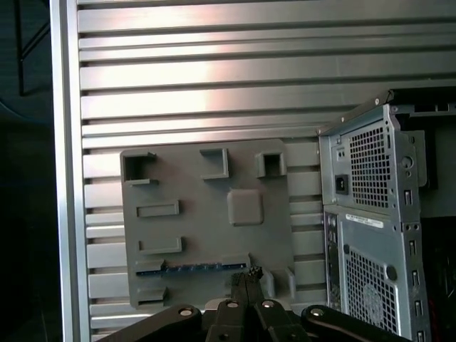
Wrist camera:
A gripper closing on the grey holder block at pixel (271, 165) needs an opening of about 35 millimetres.
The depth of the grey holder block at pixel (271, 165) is 360 millimetres.
